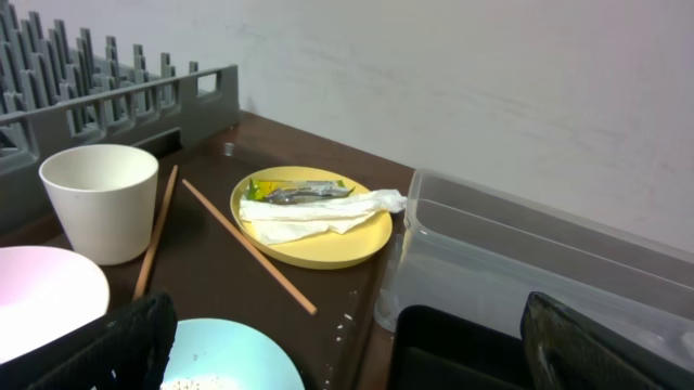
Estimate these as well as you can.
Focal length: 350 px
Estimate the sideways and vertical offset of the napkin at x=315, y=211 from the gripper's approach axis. left: 3.5 centimeters, down: 11.5 centimeters
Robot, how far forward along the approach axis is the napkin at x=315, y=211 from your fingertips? about 28.5 centimeters
